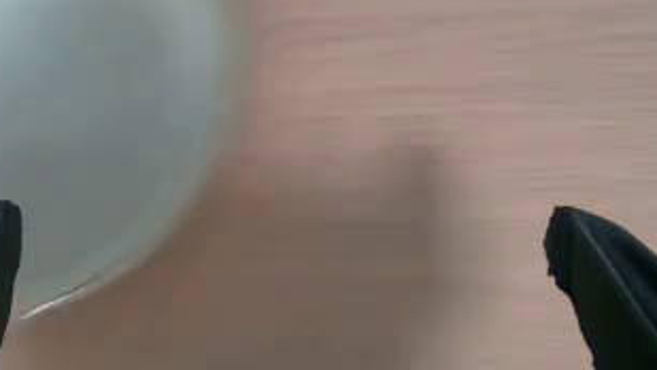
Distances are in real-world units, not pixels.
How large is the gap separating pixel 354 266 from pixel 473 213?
36 mm

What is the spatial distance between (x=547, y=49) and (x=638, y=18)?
0.095ft

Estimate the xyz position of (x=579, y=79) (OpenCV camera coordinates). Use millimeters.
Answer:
(71, -30, 215)

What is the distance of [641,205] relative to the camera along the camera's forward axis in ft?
0.652

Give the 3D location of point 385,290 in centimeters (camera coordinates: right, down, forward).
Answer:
(1.5, 2.8, 18.9)

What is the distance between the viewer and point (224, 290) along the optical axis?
0.620 feet

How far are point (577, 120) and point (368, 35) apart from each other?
0.065m

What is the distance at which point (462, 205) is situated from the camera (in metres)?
0.198

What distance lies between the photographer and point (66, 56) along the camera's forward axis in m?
0.221

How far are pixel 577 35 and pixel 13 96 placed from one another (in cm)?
17.3

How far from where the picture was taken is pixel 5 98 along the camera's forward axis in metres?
0.214

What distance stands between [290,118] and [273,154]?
1.3 centimetres

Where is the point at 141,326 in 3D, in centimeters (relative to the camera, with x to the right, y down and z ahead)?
(-5.1, 3.9, 18.5)

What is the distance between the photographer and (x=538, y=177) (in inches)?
7.96

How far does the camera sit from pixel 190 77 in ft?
0.712

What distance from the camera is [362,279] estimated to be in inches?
7.49

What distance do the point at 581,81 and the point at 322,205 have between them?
0.083 metres

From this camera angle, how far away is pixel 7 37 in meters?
0.225
